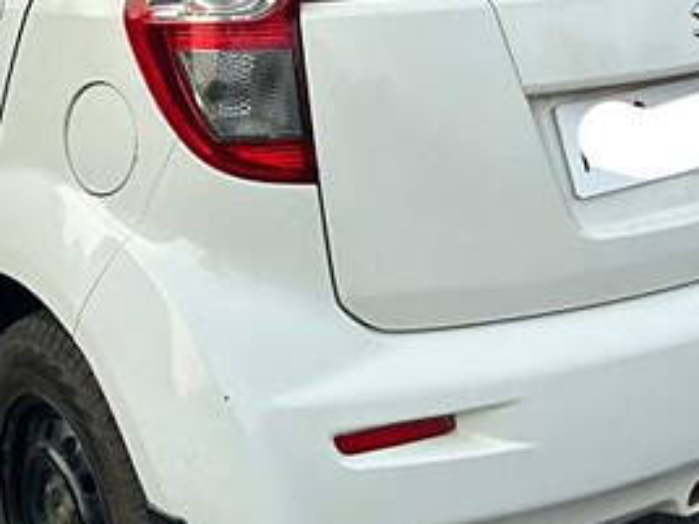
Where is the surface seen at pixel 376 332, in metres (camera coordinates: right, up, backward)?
(0.04, -0.09, -1.82)

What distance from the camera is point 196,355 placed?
5.83 ft

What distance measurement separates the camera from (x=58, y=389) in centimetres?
203

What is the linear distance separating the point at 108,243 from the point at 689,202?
2.84 ft

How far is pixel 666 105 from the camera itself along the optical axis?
77.9 inches

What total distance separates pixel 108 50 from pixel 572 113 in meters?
0.66

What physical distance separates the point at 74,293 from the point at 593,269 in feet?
2.44

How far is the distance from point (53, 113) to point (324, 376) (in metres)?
0.59

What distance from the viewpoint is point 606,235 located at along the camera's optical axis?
194 cm

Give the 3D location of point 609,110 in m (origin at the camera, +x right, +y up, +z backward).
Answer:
(0.37, 0.22, -1.92)

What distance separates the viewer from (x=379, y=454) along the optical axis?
1.79m

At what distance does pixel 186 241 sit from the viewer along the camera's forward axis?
71.2 inches

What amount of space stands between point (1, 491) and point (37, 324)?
40 cm

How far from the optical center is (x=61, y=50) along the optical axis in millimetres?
1947

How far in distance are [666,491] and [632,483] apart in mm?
100

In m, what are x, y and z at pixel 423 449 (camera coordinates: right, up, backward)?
(0.10, -0.25, -1.81)

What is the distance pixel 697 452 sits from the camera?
201 cm

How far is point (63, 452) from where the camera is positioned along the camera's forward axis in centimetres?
217
